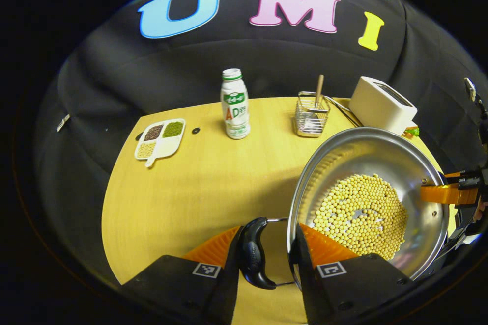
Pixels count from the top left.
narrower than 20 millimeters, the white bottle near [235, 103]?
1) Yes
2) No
2
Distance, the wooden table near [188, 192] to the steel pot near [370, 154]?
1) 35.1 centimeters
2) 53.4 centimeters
1
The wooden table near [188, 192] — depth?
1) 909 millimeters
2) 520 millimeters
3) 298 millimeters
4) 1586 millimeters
3
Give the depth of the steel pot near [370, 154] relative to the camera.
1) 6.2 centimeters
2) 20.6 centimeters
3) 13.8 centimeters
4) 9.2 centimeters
2
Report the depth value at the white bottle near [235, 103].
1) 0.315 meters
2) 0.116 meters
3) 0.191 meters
1
